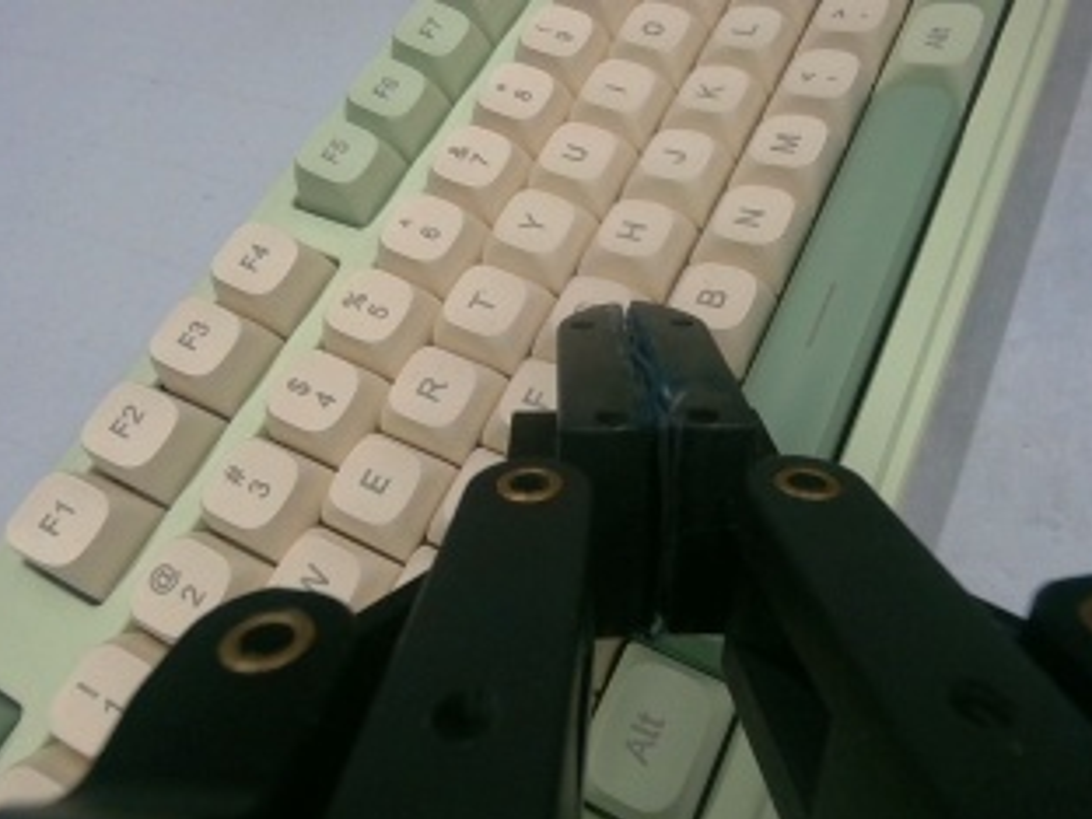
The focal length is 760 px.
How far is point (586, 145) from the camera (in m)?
0.151
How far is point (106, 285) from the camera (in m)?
0.209
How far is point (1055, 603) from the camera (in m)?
0.061
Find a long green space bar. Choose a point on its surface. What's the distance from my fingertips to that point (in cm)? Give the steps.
Where the fingertips would meet: at (618, 387), depth ~ 10.8 cm
Long green space bar: at (848, 278), depth ~ 12.9 cm
Ahead = object depth - fingertip depth = 12.9 - 10.8 = 2.1 cm
Right of the fingertips ~ 4.0 cm
Down from the fingertips ~ -1.9 cm
Total distance = sqrt(ahead**2 + right**2 + down**2) = sqrt(2.1**2 + 4.0**2 + (-1.9)**2) = 4.9 cm
